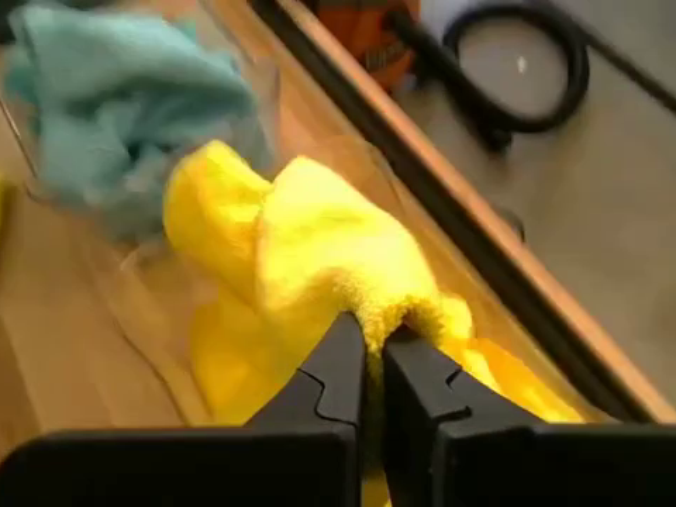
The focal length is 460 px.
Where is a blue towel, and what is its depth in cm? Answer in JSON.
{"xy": [137, 96], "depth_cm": 30.4}
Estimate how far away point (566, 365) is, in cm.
31.3
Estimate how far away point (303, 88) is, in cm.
43.2
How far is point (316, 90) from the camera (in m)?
0.431
